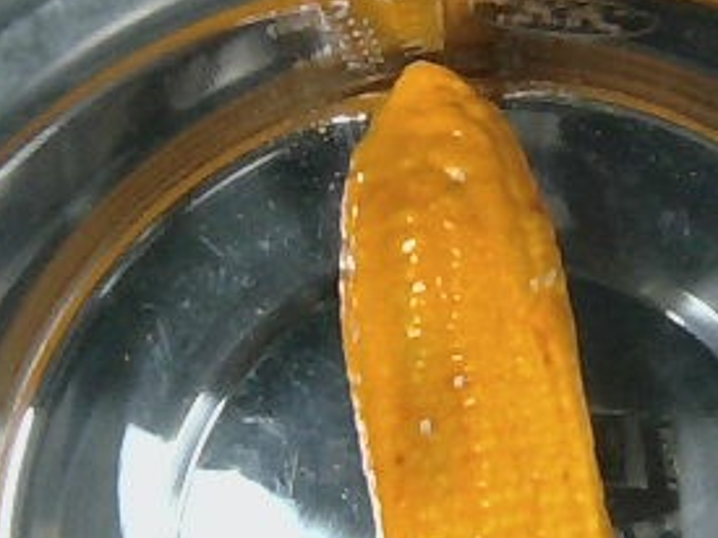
Question: Range to the point at <421, 536>? Reply in plain English.
Answer: Roughly 20.6 cm.

Question: Range to the point at <131, 471>? Reply in plain English.
Answer: Roughly 25.1 cm.

Question: Range to the point at <87, 411>? Reply in plain English.
Answer: Roughly 24.4 cm.

Question: Range to the point at <56, 479>? Reply in plain English.
Answer: Roughly 24.3 cm.

Question: Range to the point at <510, 484>? Reply in plain English.
Answer: Roughly 20.3 cm.

Question: Range to the point at <614, 434>? Reply in plain English.
Answer: Roughly 24.6 cm.

Question: Report the point-to-point distance between the point at <421, 536> and the point at <614, 434>. Reply in plain English.
Answer: Roughly 5.9 cm in a straight line.

